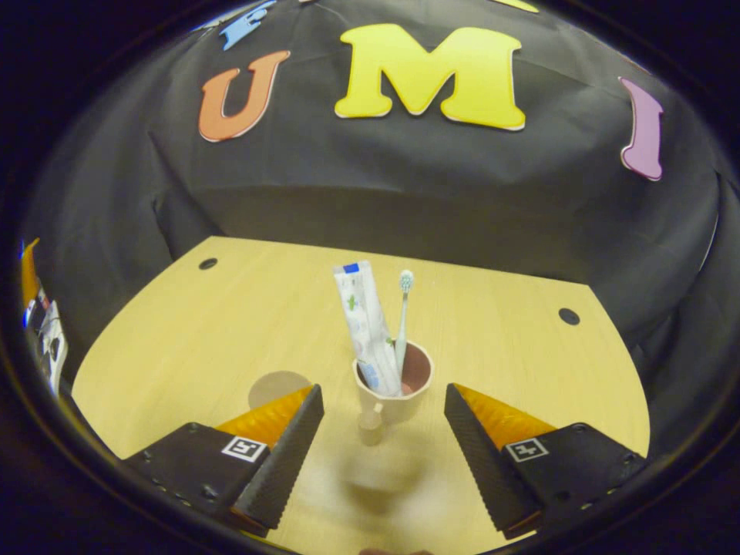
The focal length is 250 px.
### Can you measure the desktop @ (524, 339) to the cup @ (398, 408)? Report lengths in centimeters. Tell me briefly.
approx 26 cm

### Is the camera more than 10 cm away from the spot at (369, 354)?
yes

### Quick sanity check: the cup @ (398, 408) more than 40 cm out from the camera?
no

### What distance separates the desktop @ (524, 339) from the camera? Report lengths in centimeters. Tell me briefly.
Roughly 33 cm.

